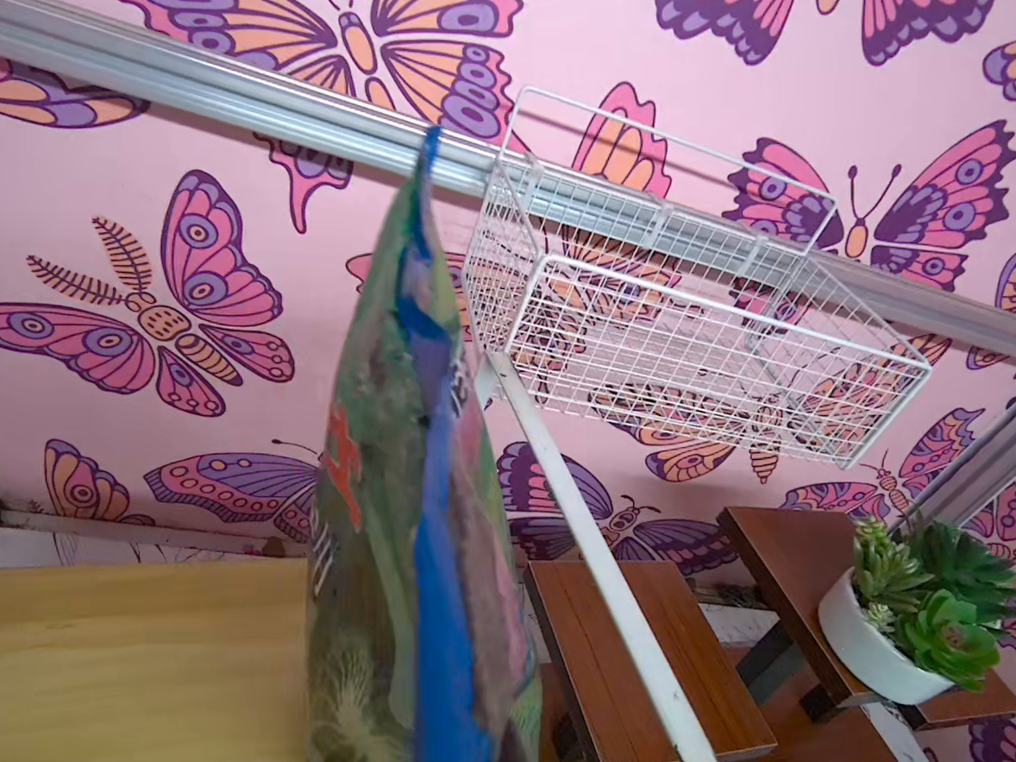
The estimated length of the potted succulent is 0.115 m.
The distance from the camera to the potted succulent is 0.344 m.
